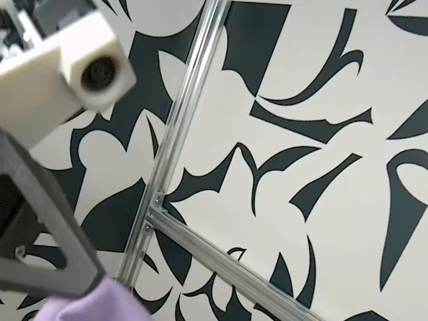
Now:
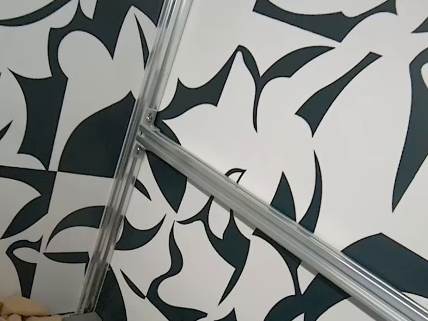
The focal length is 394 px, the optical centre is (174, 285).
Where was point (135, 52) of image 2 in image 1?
[147, 145]
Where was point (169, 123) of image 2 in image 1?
[176, 205]
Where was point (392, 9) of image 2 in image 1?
[368, 119]
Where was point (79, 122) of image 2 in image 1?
[94, 204]
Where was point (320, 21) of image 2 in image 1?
[308, 126]
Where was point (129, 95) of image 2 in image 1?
[140, 181]
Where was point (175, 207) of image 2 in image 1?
[180, 281]
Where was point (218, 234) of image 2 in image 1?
[222, 307]
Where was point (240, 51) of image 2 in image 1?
[238, 147]
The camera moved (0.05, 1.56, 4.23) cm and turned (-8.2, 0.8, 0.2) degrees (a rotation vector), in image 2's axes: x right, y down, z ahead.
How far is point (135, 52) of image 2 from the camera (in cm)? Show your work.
Match in image 1: (147, 145)
Lens distortion: small, but non-square pixels can throw off triangulation
Depth ~ 70.8 cm
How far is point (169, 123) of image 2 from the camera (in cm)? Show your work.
Match in image 1: (176, 205)
Lens distortion: small, but non-square pixels can throw off triangulation
Depth ~ 74.5 cm
